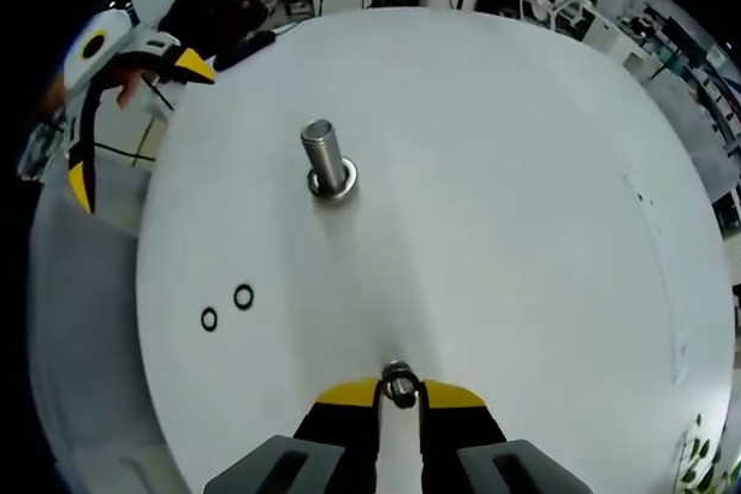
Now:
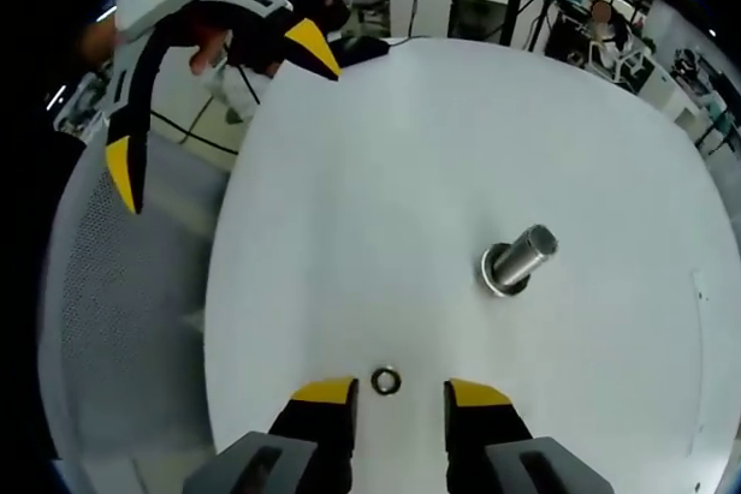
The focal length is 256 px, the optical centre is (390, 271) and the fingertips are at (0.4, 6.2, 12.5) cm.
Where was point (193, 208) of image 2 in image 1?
[124, 210]
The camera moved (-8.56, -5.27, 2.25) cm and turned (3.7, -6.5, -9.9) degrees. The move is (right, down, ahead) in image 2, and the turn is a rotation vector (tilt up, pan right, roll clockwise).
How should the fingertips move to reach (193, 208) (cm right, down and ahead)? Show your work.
Same point in image 1: (124, 210)
Lens distortion: too large to triangulate
Depth by eye ≈ 18.1 cm
Right of the camera ≈ -18.4 cm
Down from the camera ≈ -5.9 cm
Offset = (right, down, depth) − fingertips = (-18.4, -5.9, 18.1) − (0.4, 6.2, 12.5) = (-18.8, -12.1, 5.6) cm
Between the fingers? no
